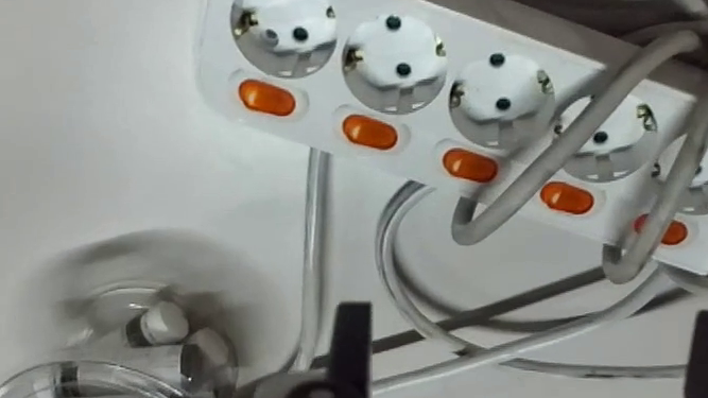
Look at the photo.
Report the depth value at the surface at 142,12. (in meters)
The camera is 0.346 m from the surface at 142,12.

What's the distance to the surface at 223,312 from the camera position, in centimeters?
It's about 41.4 cm away.

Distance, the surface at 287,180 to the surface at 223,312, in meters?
It comes to 0.086 m.

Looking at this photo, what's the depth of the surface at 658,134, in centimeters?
It's 29.1 cm away.

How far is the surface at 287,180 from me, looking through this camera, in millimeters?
377 mm or so.

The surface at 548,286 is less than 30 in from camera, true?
Yes.

